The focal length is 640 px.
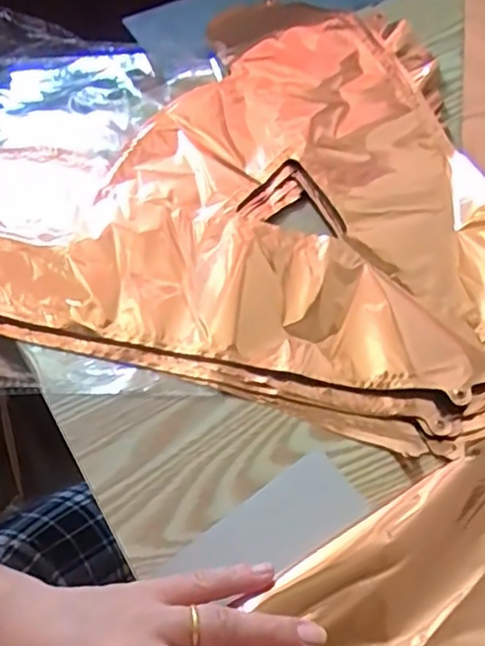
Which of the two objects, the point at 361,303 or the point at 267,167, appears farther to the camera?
the point at 267,167

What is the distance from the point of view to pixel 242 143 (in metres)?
0.464

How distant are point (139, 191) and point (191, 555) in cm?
24.7

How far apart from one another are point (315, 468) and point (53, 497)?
297mm

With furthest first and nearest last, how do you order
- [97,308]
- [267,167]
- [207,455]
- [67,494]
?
[67,494] → [267,167] → [97,308] → [207,455]

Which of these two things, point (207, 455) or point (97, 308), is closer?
point (207, 455)

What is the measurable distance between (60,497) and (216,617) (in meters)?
0.319

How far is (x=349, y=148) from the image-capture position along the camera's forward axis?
48.0 centimetres

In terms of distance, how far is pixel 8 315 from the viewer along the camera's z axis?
15.06 inches

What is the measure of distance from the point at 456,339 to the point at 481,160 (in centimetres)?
16.7

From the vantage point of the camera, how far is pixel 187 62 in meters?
0.516

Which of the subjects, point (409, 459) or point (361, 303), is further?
point (361, 303)

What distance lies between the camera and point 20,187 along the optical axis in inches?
17.52

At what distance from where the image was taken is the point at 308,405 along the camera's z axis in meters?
0.373

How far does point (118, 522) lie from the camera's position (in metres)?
0.329

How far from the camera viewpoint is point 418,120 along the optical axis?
0.507 metres

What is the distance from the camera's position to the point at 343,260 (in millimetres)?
422

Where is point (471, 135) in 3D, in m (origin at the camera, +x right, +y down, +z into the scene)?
(0.176, -0.144, 0.503)

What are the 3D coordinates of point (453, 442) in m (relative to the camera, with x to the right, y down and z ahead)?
(0.120, 0.068, 0.364)

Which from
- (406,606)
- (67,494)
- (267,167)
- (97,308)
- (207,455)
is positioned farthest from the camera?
(67,494)

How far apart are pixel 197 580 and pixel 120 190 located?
0.882 ft

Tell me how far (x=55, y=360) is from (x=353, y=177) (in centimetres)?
24.4

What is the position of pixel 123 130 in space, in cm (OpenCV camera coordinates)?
(-9.1, -14.6, 49.0)
